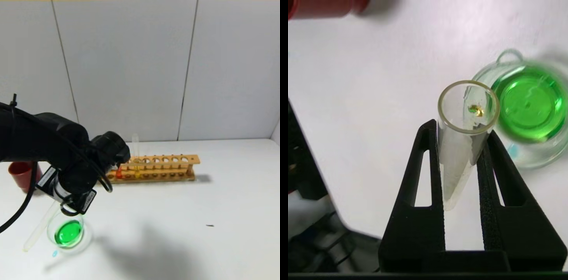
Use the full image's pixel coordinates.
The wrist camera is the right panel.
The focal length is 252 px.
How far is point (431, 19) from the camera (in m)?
0.25
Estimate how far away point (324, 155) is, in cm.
46.9
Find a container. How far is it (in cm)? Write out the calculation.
Position in the image: (538, 160)
Edge pixels: (502, 51), (563, 153)
Span in pixels = sqrt((563 - 502)**2 + (153 - 51)**2) = 119 px
Actual span ~ 10.6 cm
Depth = focal length * actual span / span in pixels = 252 * 10.6 / 119 = 22.4 cm
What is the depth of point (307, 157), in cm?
125.6
